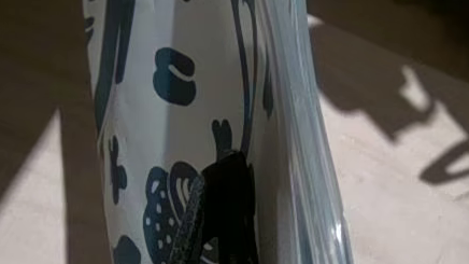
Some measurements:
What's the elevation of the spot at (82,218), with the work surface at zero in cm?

0.0

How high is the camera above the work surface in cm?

22.0

